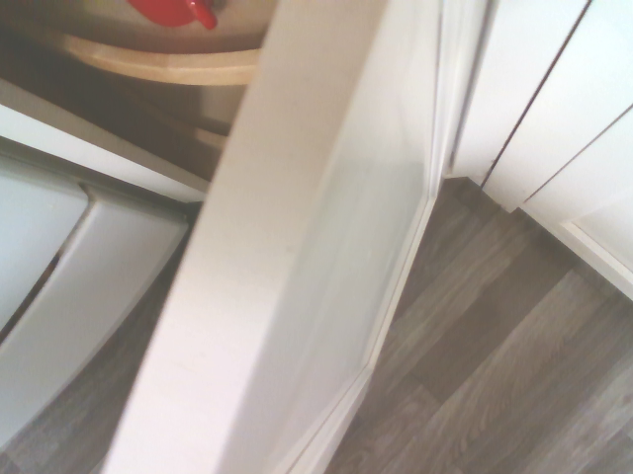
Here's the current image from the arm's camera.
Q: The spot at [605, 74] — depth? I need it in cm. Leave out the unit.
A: 38.8
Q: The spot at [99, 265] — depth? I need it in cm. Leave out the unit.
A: 74.0
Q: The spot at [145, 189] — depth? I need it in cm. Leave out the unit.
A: 76.7
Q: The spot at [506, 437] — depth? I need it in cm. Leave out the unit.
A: 86.6
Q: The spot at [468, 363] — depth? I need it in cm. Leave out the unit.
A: 88.1
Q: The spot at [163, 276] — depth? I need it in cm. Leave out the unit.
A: 98.0
